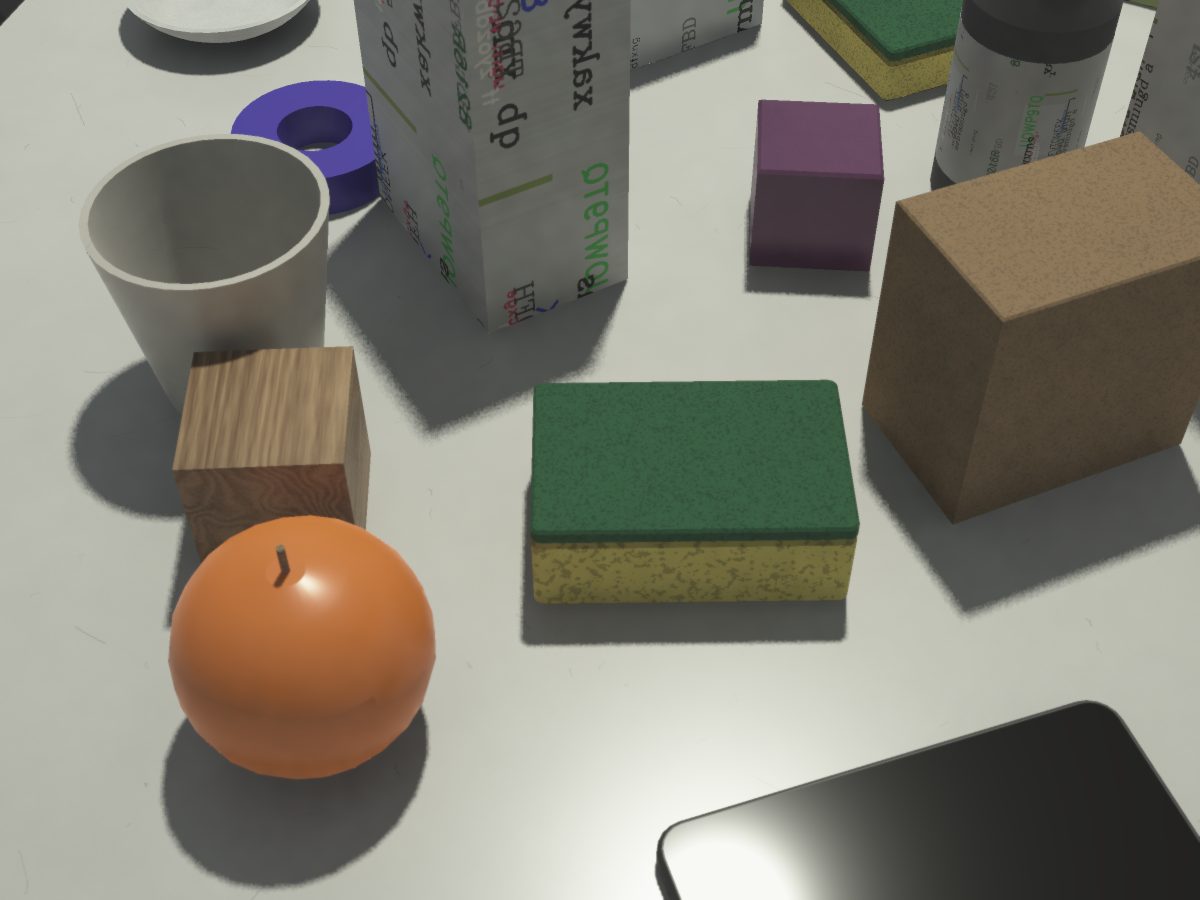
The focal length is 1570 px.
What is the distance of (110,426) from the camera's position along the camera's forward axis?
1.881 ft

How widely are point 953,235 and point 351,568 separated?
215mm

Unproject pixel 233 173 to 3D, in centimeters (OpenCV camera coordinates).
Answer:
(-13.3, -10.0, 56.9)

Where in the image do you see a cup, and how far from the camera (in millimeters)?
[211, 237], 583 millimeters

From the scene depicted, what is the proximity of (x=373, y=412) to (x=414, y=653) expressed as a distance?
6.03 inches

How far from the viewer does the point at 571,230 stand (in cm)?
59.1

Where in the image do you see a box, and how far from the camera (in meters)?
(1039,324), 0.478 meters

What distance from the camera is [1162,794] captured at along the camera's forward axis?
45.9 centimetres

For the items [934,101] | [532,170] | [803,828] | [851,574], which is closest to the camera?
[803,828]

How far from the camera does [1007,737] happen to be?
47.2 cm

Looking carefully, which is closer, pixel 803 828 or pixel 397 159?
pixel 803 828

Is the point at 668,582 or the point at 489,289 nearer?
the point at 668,582

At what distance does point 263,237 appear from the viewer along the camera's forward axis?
0.584 metres

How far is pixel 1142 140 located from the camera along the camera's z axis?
52.9cm

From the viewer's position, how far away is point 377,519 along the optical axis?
0.543 m

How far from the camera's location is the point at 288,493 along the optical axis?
19.61 inches

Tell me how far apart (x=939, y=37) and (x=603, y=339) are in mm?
224

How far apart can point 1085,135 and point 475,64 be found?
0.260 metres

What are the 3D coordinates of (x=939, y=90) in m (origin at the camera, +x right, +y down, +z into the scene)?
(0.155, -0.164, 0.714)
